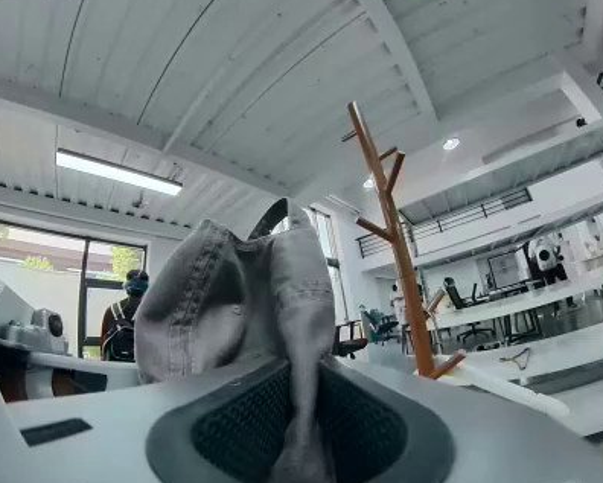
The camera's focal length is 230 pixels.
1. Need depth of the spot at (142, 239) from the camera.
The camera is 3.35 meters from the spot at (142, 239).
2. Need depth of the spot at (399, 358) from the camera.
The camera is 3.46 meters from the spot at (399, 358).
3. Need depth of the spot at (373, 40) from the camera.
The camera is 1.29 meters from the spot at (373, 40).
4. Need depth of the spot at (172, 52) from the camera.
The camera is 1.20 meters from the spot at (172, 52).
